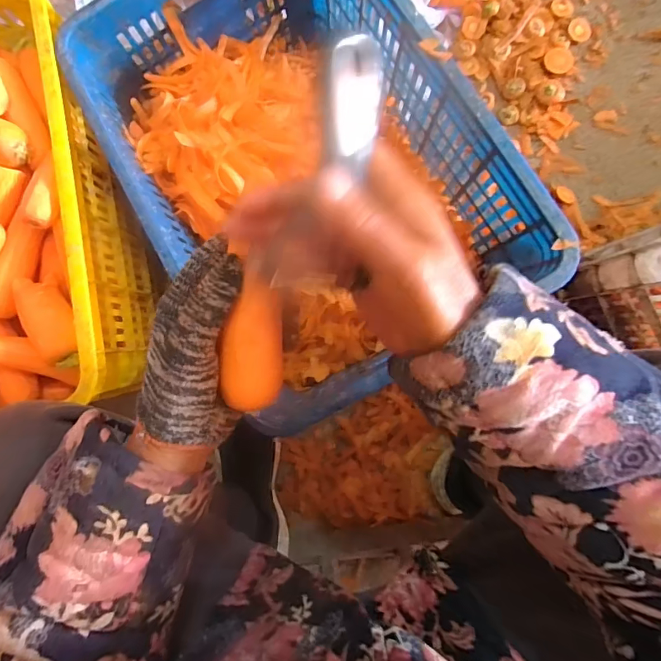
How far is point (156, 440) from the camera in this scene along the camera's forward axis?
0.255 meters

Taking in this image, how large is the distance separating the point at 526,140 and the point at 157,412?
688 mm

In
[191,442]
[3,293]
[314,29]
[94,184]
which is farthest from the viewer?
[314,29]

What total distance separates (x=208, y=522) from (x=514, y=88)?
0.723 meters

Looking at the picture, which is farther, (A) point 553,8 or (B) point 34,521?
(A) point 553,8

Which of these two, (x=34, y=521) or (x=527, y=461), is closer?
(x=527, y=461)

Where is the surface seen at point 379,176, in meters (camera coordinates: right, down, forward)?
(0.022, -0.074, 0.207)

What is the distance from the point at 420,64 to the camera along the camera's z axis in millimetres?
447

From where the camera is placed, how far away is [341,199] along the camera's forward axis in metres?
0.191

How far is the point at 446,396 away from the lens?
0.219m

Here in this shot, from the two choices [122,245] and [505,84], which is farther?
[505,84]

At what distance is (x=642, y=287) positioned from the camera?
52.3cm

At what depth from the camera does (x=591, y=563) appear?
233mm

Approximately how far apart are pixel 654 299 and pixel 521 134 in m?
0.325

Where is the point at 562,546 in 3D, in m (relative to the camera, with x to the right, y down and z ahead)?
(0.111, 0.103, 0.243)

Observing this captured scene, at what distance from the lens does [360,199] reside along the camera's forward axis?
0.196m

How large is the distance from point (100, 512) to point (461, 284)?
0.237 m

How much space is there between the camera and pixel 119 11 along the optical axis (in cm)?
43.6

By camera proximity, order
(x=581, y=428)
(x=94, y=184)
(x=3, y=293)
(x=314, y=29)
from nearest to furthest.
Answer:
(x=581, y=428) < (x=3, y=293) < (x=94, y=184) < (x=314, y=29)

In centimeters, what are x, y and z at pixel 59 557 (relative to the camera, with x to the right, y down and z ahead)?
(-15.9, 13.1, 25.8)

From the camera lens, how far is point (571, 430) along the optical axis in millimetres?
213

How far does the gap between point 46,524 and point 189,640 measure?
172 millimetres

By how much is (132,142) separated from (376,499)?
0.606m
